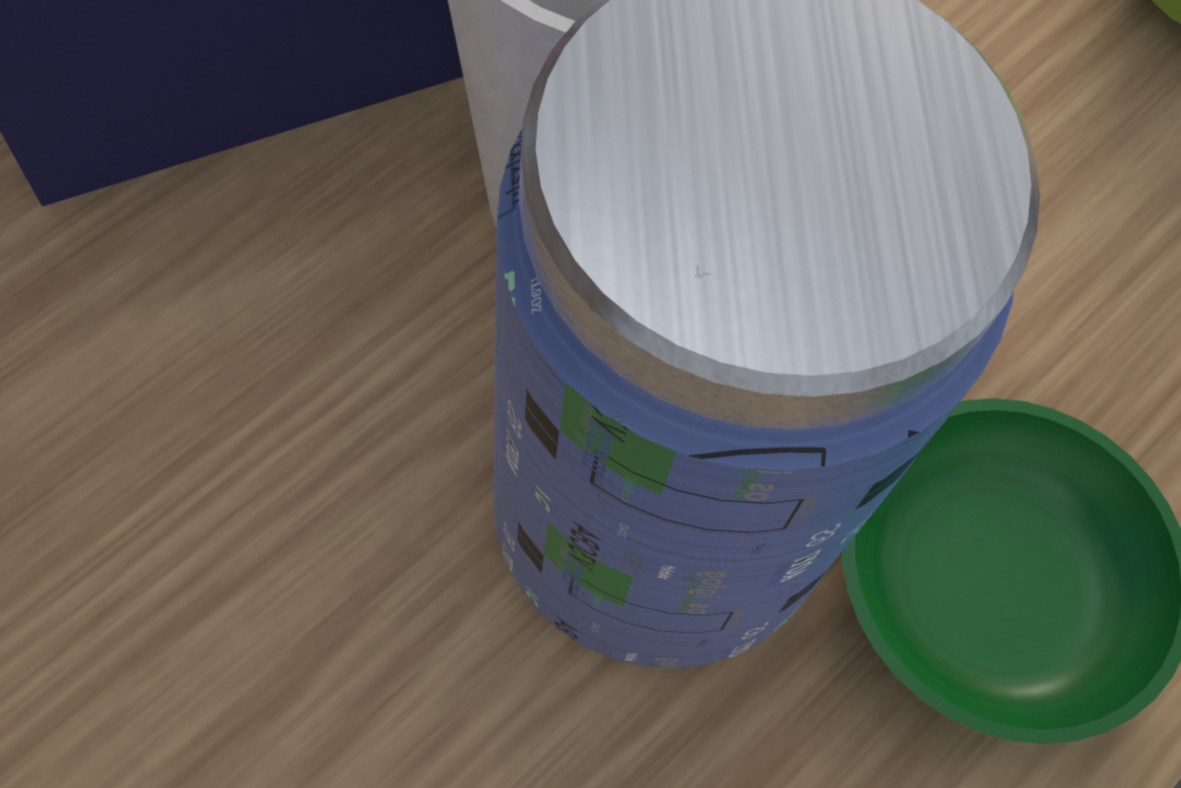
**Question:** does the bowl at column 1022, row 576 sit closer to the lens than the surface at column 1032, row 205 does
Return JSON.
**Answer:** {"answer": false}

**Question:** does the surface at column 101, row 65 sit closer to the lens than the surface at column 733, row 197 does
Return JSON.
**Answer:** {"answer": false}

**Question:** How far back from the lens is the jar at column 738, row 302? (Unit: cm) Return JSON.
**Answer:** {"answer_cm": 17.6}

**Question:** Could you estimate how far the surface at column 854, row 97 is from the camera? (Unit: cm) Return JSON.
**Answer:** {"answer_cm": 19.0}

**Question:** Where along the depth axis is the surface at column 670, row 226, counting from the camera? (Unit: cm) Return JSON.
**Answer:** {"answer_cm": 18.0}

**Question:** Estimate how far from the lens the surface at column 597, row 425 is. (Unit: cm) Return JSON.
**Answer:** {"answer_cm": 19.5}

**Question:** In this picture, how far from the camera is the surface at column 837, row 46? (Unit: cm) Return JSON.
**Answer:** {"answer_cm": 19.4}

